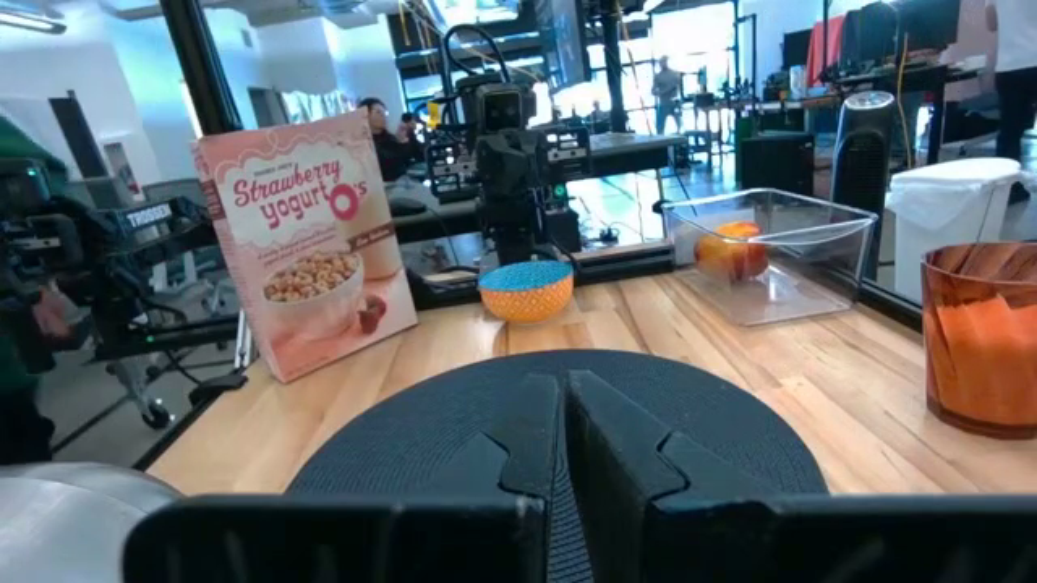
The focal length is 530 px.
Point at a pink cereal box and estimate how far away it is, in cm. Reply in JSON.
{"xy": [297, 200], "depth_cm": 58.4}
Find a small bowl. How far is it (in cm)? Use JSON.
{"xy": [527, 289], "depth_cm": 62.0}
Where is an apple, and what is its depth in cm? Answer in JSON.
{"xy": [733, 259], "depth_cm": 56.2}
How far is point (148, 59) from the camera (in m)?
4.23
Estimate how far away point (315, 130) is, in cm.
59.1
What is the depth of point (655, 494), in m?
0.06
